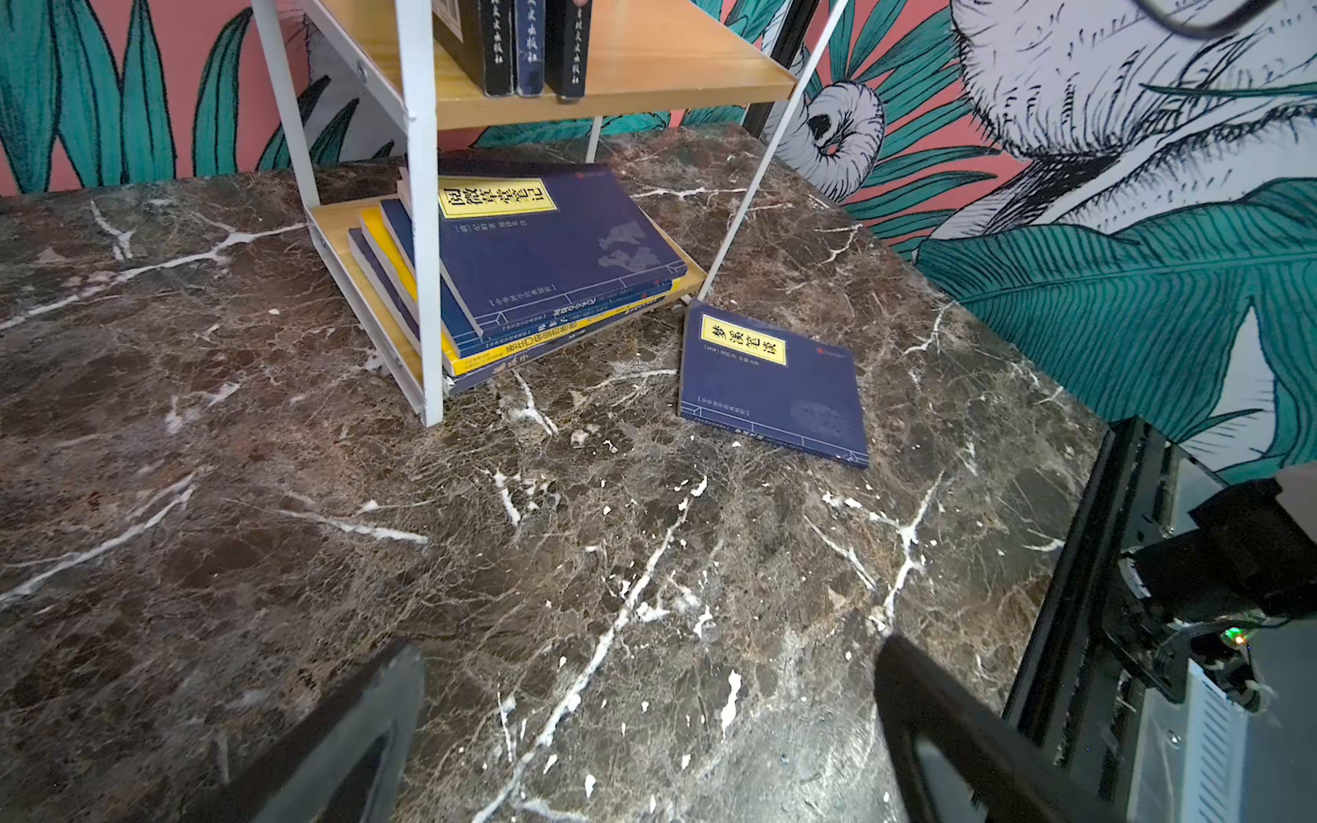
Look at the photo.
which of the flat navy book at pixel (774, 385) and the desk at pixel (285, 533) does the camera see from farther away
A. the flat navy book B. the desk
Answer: A
